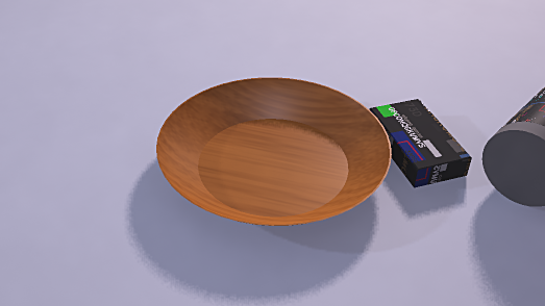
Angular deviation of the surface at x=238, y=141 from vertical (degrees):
90
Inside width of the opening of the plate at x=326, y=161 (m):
0.19
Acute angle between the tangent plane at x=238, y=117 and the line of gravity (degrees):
57
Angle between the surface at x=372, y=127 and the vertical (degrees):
48
